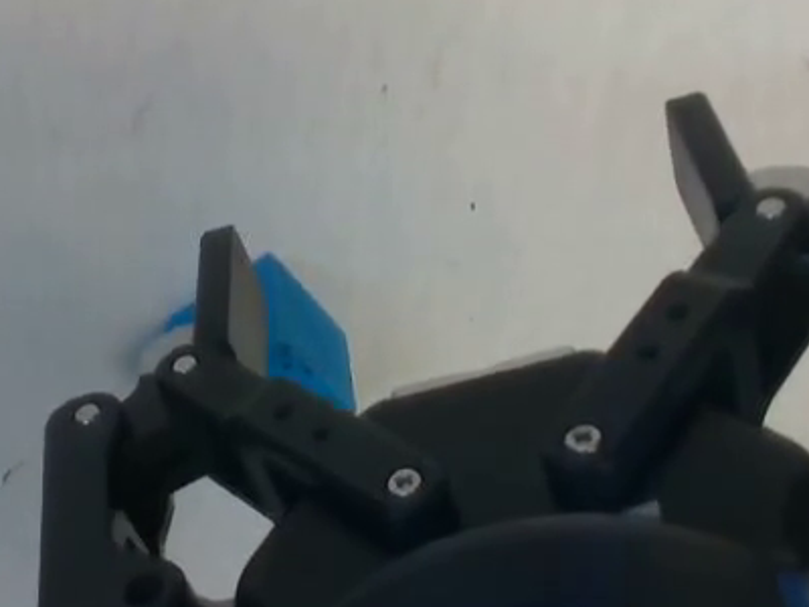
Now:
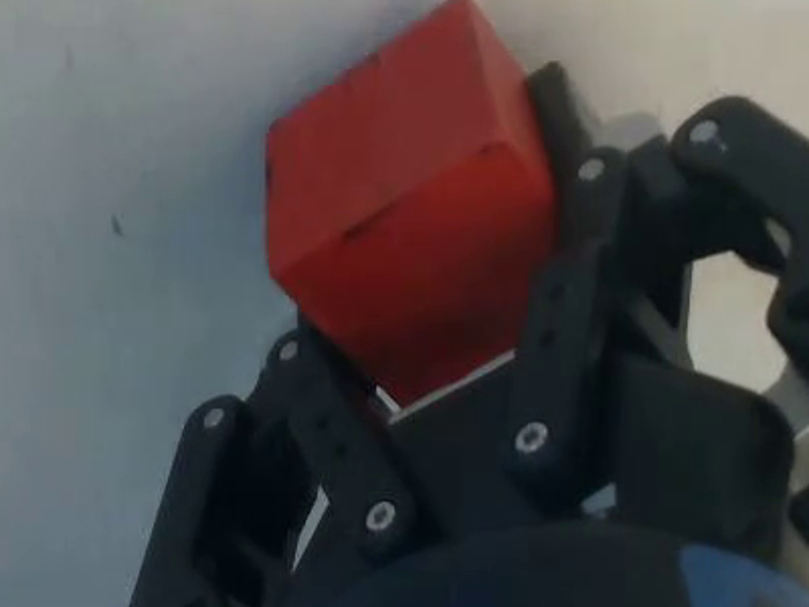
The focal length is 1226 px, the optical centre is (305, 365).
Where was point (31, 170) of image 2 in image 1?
out of view
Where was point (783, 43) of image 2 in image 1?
out of view
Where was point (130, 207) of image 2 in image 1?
out of view
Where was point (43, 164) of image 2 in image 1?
out of view
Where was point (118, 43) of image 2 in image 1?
out of view
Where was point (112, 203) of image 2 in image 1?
out of view
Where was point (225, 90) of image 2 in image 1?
out of view
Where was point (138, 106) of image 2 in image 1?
out of view
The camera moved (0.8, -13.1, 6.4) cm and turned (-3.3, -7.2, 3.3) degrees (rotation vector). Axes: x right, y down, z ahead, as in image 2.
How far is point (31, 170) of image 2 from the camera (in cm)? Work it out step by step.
In image 1: out of view, so can't triangulate
Estimated depth ≈ 28.2 cm
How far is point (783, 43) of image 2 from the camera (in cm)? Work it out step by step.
In image 1: out of view, so can't triangulate
Estimated depth ≈ 26.3 cm
